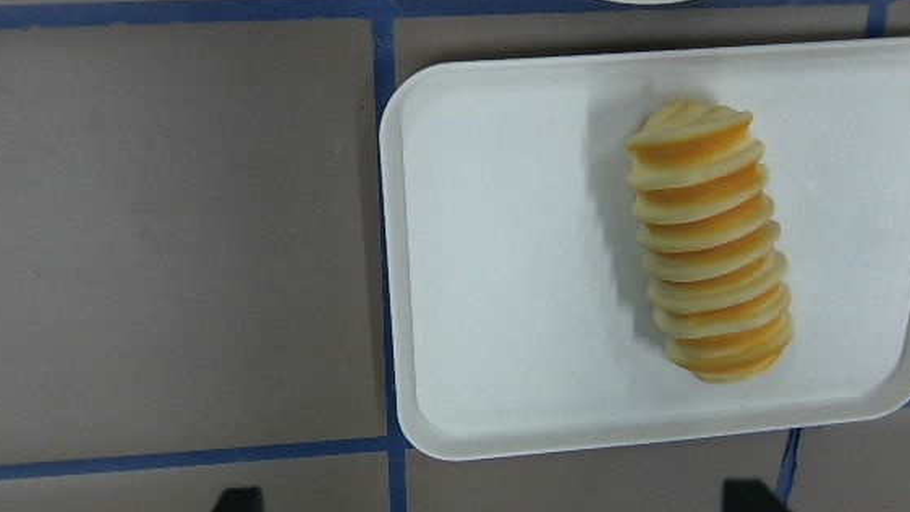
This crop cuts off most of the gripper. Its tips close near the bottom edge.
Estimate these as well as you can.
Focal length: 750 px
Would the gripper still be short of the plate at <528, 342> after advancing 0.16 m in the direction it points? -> yes
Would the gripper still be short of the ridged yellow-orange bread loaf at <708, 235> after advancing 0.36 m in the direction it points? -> no
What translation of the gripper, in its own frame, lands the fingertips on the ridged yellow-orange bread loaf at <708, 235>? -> 4.5 in to the right, 1.3 in up and 7.6 in forward
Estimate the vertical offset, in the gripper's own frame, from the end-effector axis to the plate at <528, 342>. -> 1.3 in down
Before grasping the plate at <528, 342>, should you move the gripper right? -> yes
